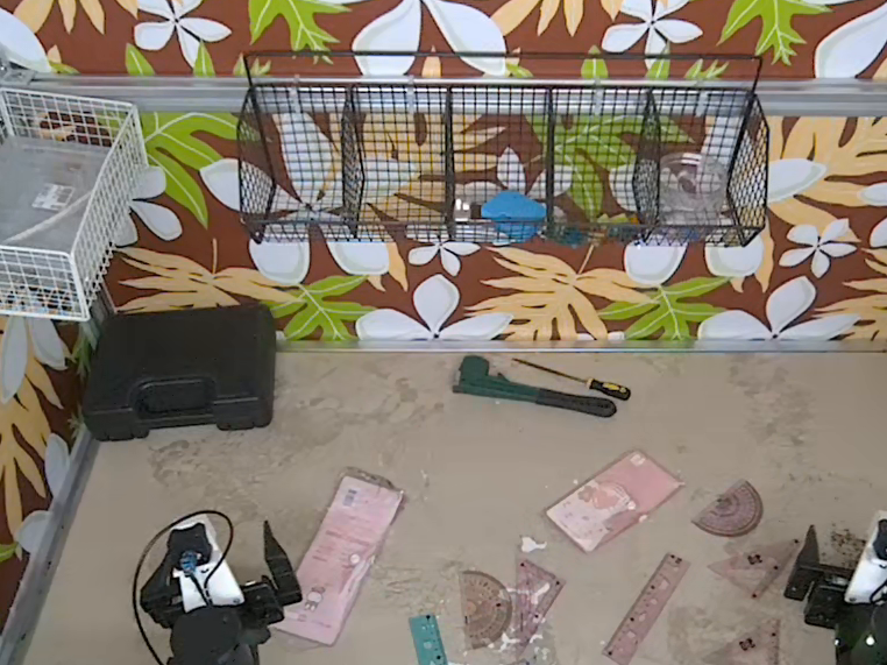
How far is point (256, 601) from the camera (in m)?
0.81
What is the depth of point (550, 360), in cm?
121.9
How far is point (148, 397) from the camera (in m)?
1.10
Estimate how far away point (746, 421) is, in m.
1.15
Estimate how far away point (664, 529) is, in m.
1.04
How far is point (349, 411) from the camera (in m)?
1.16
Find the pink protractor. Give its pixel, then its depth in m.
(485, 602), 0.979 m
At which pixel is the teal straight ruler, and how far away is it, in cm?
(428, 638), 95.0 cm
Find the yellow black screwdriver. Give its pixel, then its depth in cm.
(619, 393), 116.2 cm
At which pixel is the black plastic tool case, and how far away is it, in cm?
(200, 367), 118.8 cm
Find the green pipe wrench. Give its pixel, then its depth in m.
(477, 375), 1.179 m
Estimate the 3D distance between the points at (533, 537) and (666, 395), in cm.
30.2
